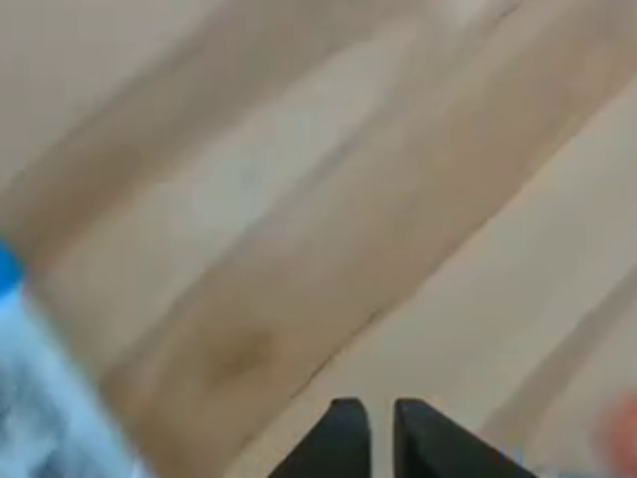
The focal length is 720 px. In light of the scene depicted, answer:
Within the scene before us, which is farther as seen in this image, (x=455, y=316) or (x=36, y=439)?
(x=455, y=316)

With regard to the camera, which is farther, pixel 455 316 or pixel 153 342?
pixel 455 316

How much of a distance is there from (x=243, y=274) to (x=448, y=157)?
0.204 ft

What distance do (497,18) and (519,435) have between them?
0.378 feet

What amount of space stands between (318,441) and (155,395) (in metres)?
0.096

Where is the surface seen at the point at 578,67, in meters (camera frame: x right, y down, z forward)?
(0.071, -0.047, 0.200)

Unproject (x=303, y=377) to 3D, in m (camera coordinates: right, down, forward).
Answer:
(-0.004, 0.036, 0.184)

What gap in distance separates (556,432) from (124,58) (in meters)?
0.156

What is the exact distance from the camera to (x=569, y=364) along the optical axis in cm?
20.6

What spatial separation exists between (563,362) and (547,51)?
8.7 cm

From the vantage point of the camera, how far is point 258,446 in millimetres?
181

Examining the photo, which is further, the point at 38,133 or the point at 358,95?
the point at 358,95

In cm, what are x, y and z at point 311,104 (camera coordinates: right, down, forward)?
(-0.2, -3.3, 18.0)

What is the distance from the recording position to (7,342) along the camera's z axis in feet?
0.528

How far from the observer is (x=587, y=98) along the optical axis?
7.92 inches

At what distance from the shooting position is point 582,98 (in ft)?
0.659

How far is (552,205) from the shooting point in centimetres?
20.0

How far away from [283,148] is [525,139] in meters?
0.068

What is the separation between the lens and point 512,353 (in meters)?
0.200

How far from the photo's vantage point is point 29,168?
0.162m

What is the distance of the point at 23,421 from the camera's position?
16.1 cm
